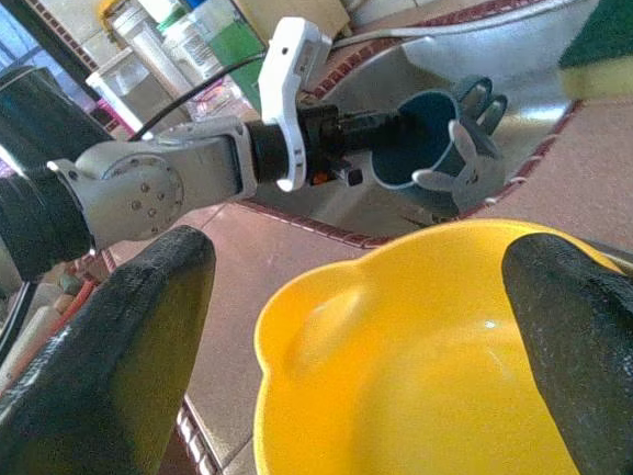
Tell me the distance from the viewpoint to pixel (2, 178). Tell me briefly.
Somewhere near 230 millimeters.
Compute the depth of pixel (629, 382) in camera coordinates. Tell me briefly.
60 millimeters from the camera.
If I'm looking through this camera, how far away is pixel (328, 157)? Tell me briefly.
Somewhere near 327 millimeters.
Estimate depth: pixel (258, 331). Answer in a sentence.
The depth is 167 millimeters.
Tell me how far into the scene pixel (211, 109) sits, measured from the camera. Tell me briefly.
831 millimeters or so.
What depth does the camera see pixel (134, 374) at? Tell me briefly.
Close to 64 millimeters.
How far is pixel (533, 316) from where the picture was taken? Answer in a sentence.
The depth is 85 millimeters.
